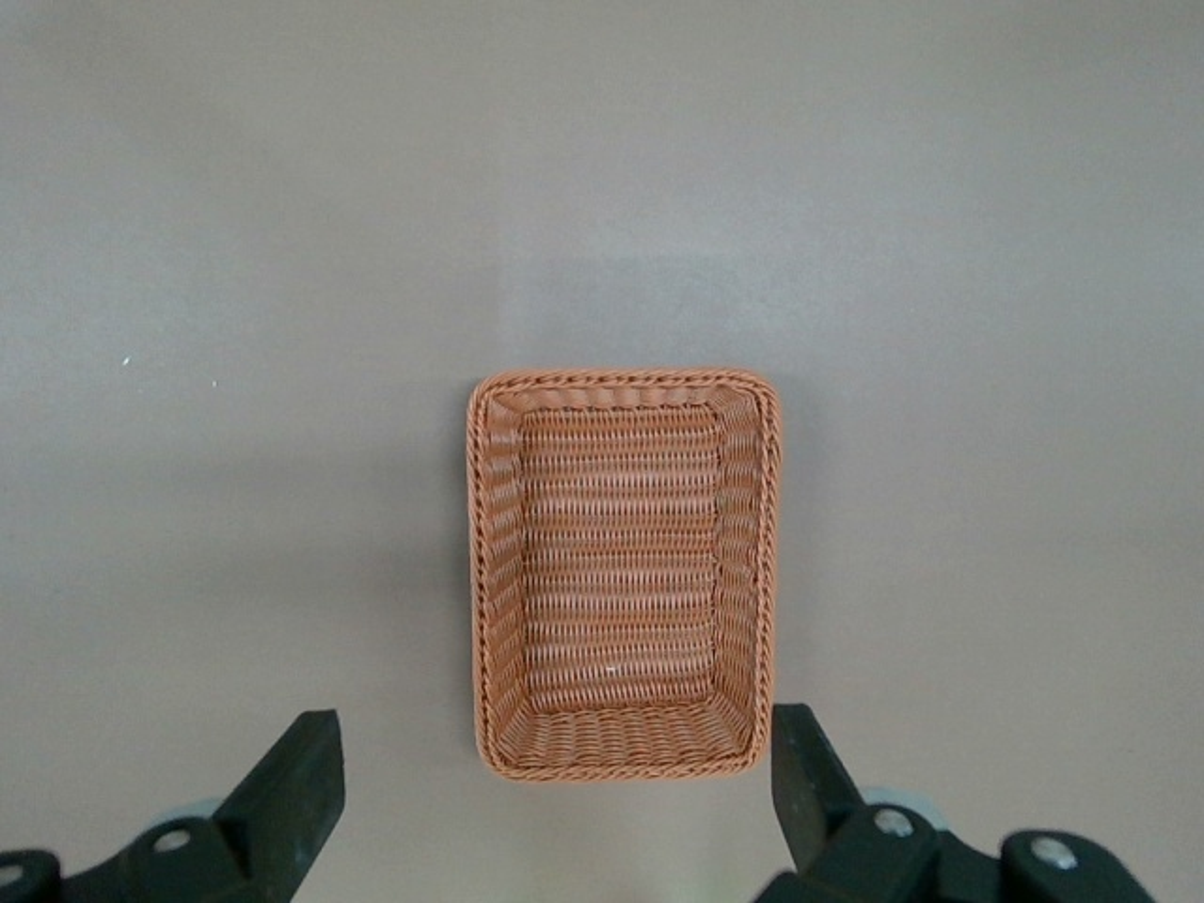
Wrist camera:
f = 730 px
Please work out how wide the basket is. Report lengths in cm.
24.1 centimetres.

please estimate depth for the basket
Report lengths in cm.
62.7 centimetres.

